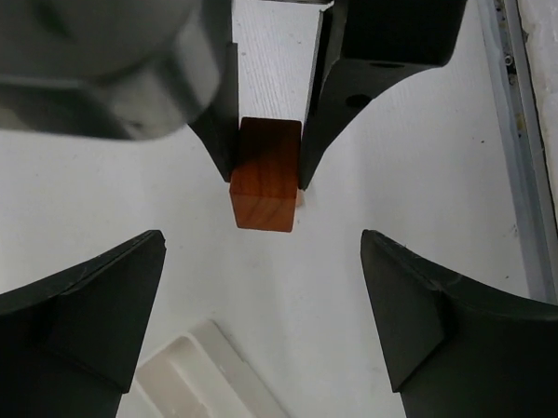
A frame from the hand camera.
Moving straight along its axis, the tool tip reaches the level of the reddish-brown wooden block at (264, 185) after 1 inch.
